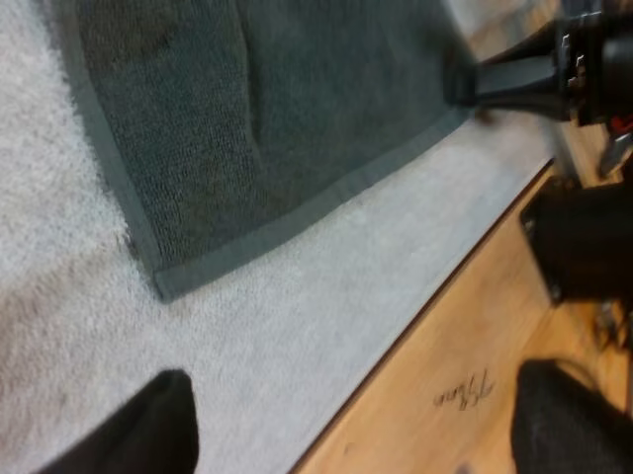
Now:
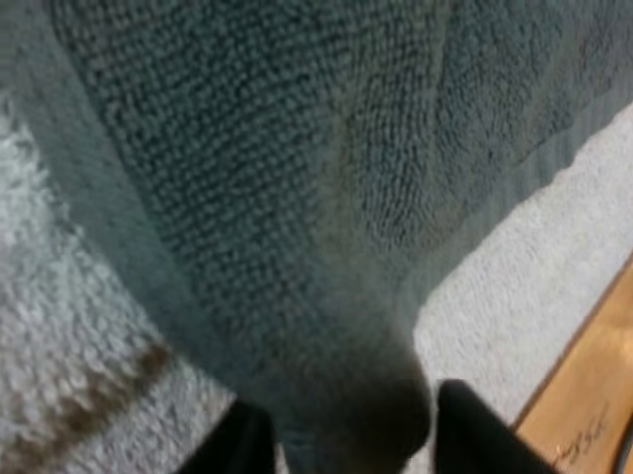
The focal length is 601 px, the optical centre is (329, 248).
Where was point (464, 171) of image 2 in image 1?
[289, 172]
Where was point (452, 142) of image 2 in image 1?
[278, 157]
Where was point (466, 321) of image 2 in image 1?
[320, 262]
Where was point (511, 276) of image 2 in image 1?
[349, 243]
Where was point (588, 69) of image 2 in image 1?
[364, 135]
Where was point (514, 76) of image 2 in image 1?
[309, 132]
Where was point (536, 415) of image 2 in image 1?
[406, 352]
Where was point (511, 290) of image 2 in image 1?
[352, 253]
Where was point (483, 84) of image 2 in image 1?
[290, 134]
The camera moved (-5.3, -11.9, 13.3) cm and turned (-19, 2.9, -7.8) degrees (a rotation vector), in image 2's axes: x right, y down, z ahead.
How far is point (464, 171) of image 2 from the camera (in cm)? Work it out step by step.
Same point in image 1: (289, 172)
Lens distortion: small
Corrected for the turn = (289, 172) rotated by (19, -2.9, 7.8) degrees = (279, -56)
Shift in y = -56 − 171 = -227 px
Pixels from centre = -56 − 248 = -304 px
Depth = (focal length × move down − pixels from centre × move ahead) / shift = (601 × (-11.9) − (-304) × 13.3) / (-227) = (-7151.9 − (-4043.2)) / (-227) = -3108.7 / (-227) = 13.7 cm
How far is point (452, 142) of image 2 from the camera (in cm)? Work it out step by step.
Same point in image 1: (278, 157)
Lens distortion: small
Corrected for the turn = (278, 157) rotated by (19, -2.9, 7.8) degrees = (268, -76)
Shift in y = -76 − 142 = -218 px
Pixels from centre = -76 − 248 = -324 px
Depth = (focal length × move down − pixels from centre × move ahead) / shift = (601 × (-11.9) − (-324) × 13.3) / (-218) = (-7151.9 − (-4309.2)) / (-218) = -2842.7 / (-218) = 13.0 cm
